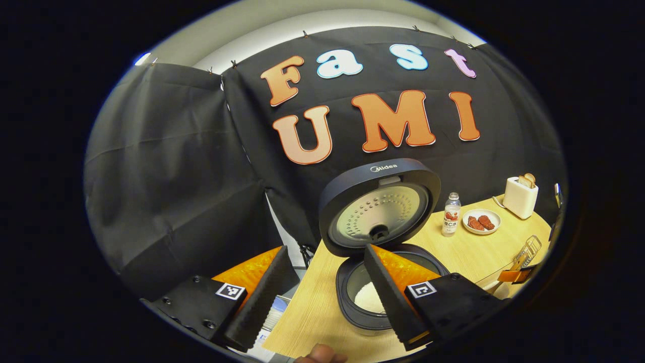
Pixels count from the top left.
Question: I'm trying to tell which is farther from the camera, the spot at pixel (x=297, y=292) or the open rice cooker at (x=365, y=296).
Answer: spot at pixel (x=297, y=292)

Question: I want the one farther from the camera, the spot at pixel (x=400, y=222) or the spot at pixel (x=321, y=275).
Answer: spot at pixel (x=321, y=275)

Question: closer to camera: the spot at pixel (x=412, y=219) or the spot at pixel (x=450, y=149)?
Answer: spot at pixel (x=412, y=219)

Question: how far away is the spot at pixel (x=403, y=252) from the camera in this shot
Measure in m. Just the number.
Answer: 0.323

Question: Camera-to-spot at pixel (x=275, y=169) range (m)? Just the number.
Answer: 0.934

